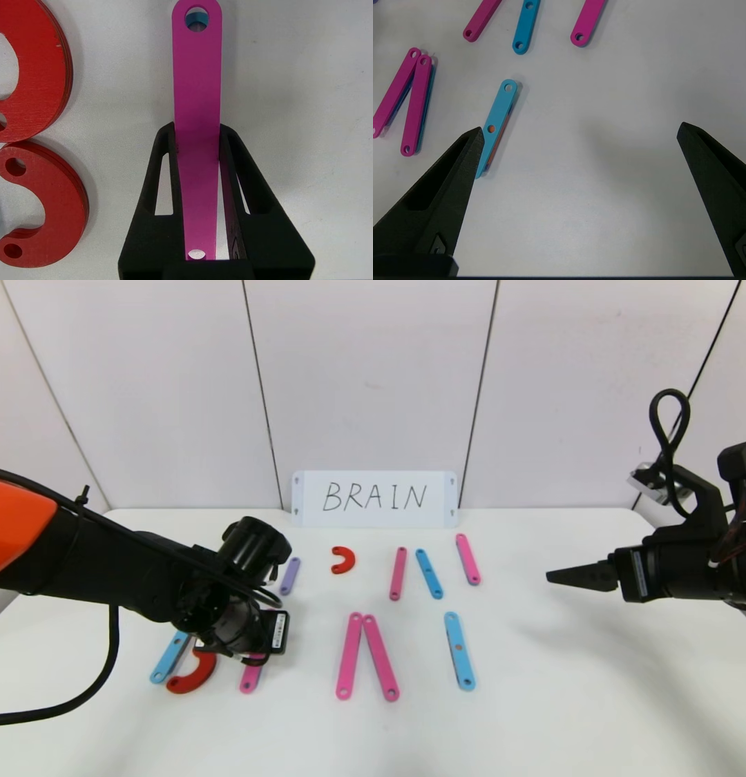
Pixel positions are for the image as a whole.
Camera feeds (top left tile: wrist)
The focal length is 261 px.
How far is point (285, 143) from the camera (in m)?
0.13
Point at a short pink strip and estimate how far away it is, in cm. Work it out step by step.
Location: (197, 101)
Opposite edges: (175, 130), (219, 130)
Span in the image = 219 − 175 = 44 px
Physical span ≈ 1.9 cm
Depth = focal length × physical span ÷ span in the image = 261 × 1.9 ÷ 44 = 11.3 cm
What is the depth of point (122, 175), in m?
0.13
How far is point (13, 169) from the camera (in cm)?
12.6
